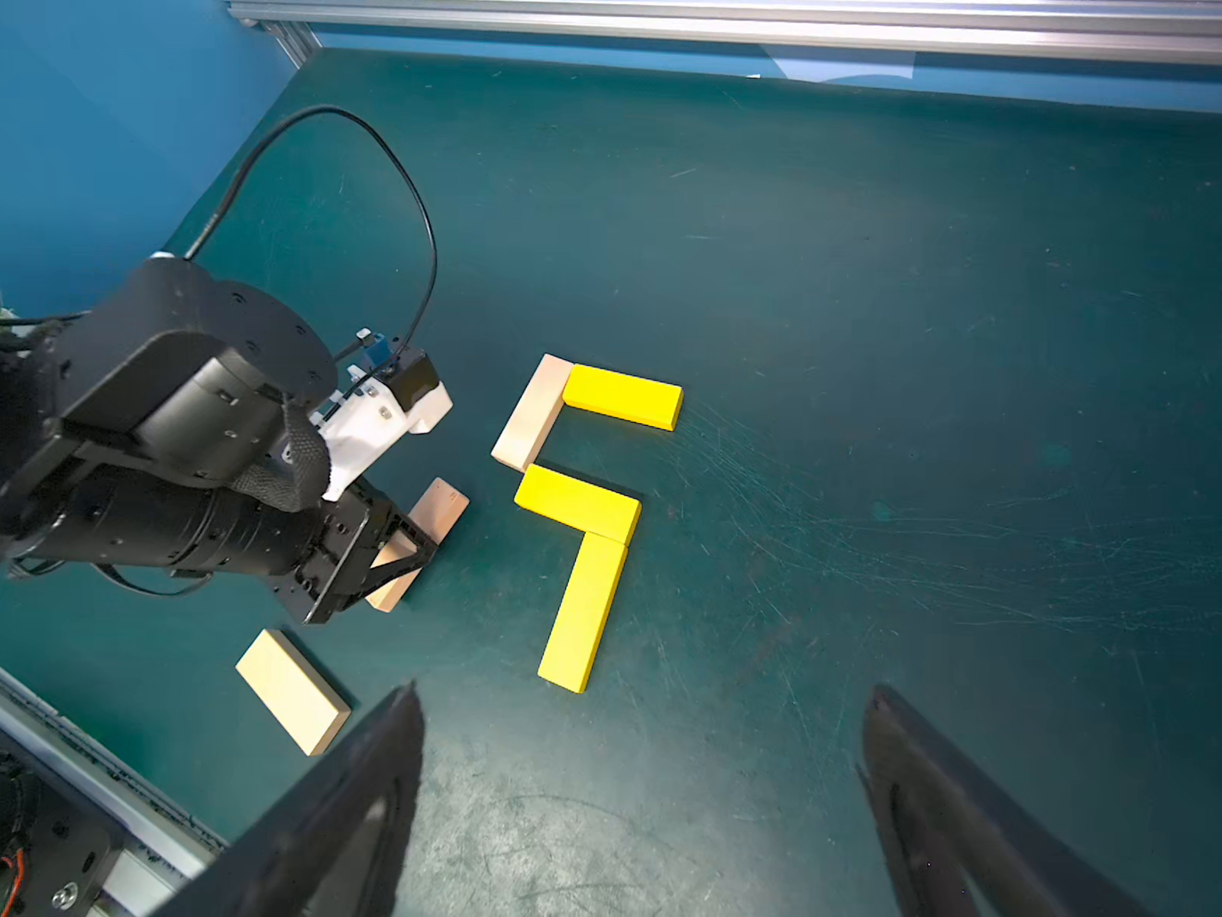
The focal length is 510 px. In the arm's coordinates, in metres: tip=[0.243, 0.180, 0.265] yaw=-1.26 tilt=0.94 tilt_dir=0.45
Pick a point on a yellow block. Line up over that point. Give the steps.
Yellow block: at (578, 628)
Where the gripper would land: (702, 722)
Error right in the image ≈ -0.079 m
Error up in the image ≈ 0.052 m
Image right, in the arm's axes = (cos(yaw), sin(yaw)) = (cos(-1.26), sin(-1.26)) = (0.306, -0.952)
Image up, in the arm's axes = (-sin(yaw), cos(yaw)) = (0.952, 0.306)
Move = error right × image right + error up × image up = -0.079 × (0.306, -0.952) + 0.052 × (0.952, 0.306) = (0.025, 0.091) m
New position = tip + move = (0.243, 0.180) + (0.025, 0.091) = (0.268, 0.271) m
Length of the move = √(0.025² + 0.091²) = 0.094 m
Lined up before the move (within 0.02 m)? 0.094 ≥ 0.02, so no
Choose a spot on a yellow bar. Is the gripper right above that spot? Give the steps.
Yellow bar: at (552, 494)
Where the gripper would land: (702, 722)
Error right in the image ≈ -0.102 m
Error up in the image ≈ 0.140 m
Image right, in the arm's axes = (cos(yaw), sin(yaw)) = (cos(-1.26), sin(-1.26)) = (0.306, -0.952)
Image up, in the arm's axes = (-sin(yaw), cos(yaw)) = (0.952, 0.306)
Move = error right × image right + error up × image up = -0.102 × (0.306, -0.952) + 0.140 × (0.952, 0.306) = (0.102, 0.140) m
New position = tip + move = (0.243, 0.180) + (0.102, 0.140) = (0.345, 0.320) m
Length of the move = √(0.102² + 0.140²) = 0.173 m
Lined up (within 0.02 m)? 0.173 ≥ 0.02, so no
